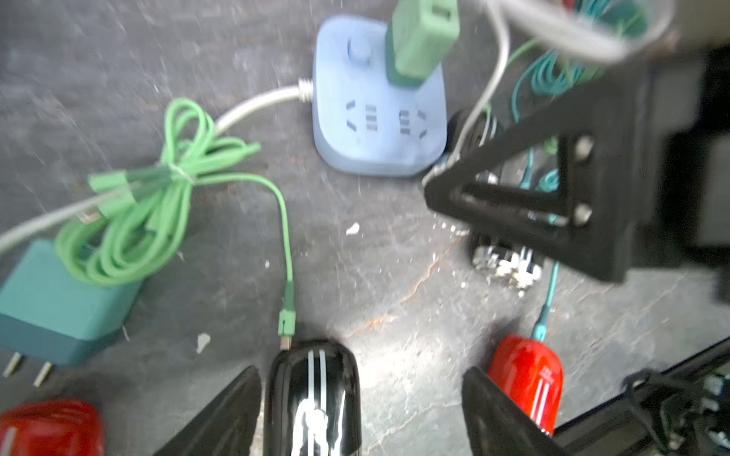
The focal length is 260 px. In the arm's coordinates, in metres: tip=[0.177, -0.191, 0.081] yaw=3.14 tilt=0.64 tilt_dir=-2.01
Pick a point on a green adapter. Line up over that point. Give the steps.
Green adapter: at (424, 27)
Where the gripper would land: (325, 321)
Gap right in the picture ≈ 0.042 m
Gap up in the picture ≈ 0.160 m
Picture right, in the arm's axes = (cos(yaw), sin(yaw)) = (cos(3.14), sin(3.14)) = (-1.000, 0.002)
Picture up, in the arm's axes = (-sin(yaw), cos(yaw)) = (-0.002, -1.000)
Move = gap right × picture right + gap up × picture up = 0.042 × (-1.000, 0.002) + 0.160 × (-0.002, -1.000) = (-0.042, -0.160) m
Goal = tip + move = (0.177, -0.191) + (-0.042, -0.160) = (0.135, -0.351) m
Distance to move = √((-0.042)² + (-0.160)²) = 0.165 m
Lined up already (within 0.02 m)? 0.165 ≥ 0.02, so no
